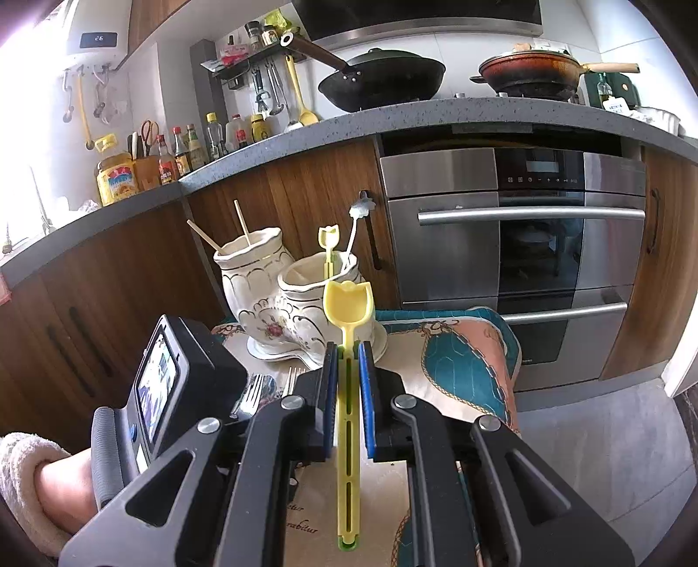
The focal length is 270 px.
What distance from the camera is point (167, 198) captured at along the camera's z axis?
487 millimetres

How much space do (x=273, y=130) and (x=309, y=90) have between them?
0.22 meters

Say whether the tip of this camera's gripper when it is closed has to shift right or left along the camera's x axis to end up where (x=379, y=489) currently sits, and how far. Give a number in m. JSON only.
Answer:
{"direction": "right", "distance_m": 0.024}

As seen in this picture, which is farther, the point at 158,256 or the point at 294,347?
the point at 158,256

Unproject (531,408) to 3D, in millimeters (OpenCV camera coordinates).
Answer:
(555, 366, 600)

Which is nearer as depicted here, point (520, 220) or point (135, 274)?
point (520, 220)

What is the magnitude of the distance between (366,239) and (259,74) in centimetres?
90.9

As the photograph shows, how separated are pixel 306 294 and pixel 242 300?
0.08m

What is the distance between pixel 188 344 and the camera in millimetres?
108

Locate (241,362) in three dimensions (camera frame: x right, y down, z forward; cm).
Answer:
(-14.3, 10.5, 34.0)

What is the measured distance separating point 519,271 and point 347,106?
0.59 m

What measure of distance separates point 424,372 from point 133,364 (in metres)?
0.55

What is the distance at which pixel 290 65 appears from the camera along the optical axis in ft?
2.48

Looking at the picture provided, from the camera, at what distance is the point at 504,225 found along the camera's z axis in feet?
1.35

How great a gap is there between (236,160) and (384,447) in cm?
53.8

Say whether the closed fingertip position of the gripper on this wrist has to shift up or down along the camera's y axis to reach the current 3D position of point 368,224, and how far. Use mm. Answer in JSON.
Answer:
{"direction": "up", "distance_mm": 145}

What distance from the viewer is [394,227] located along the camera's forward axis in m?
0.47

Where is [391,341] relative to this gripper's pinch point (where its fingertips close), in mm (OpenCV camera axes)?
(54, 30, 187)

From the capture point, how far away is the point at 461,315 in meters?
0.33

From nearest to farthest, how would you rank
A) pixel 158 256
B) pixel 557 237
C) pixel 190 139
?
pixel 557 237
pixel 158 256
pixel 190 139

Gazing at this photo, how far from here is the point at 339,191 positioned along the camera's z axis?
46.9 centimetres

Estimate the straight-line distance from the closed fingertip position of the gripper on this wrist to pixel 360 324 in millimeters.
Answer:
20

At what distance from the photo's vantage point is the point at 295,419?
0.07 metres

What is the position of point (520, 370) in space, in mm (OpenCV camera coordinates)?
(437, 211, 546)

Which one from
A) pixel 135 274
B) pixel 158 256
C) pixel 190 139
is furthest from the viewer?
pixel 190 139

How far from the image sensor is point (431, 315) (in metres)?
0.34
